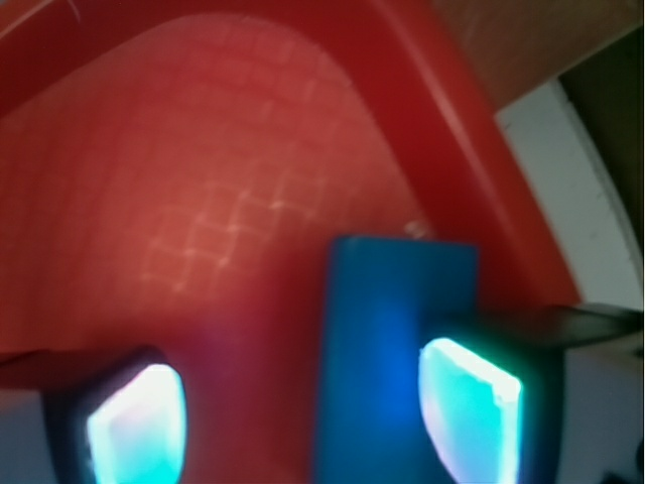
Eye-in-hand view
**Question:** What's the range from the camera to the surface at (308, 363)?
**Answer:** Approximately 0.104 metres.

